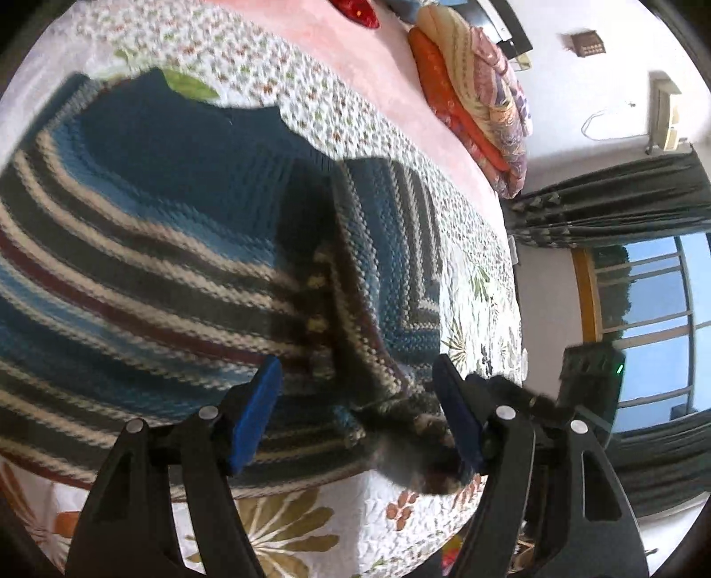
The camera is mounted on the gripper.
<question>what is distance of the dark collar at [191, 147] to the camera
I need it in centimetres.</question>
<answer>14</answer>
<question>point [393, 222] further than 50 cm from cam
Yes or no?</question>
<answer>No</answer>
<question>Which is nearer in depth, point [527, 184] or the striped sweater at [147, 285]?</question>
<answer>striped sweater at [147, 285]</answer>
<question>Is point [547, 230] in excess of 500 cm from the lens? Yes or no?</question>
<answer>No</answer>
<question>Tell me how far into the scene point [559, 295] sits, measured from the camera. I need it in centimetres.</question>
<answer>195</answer>
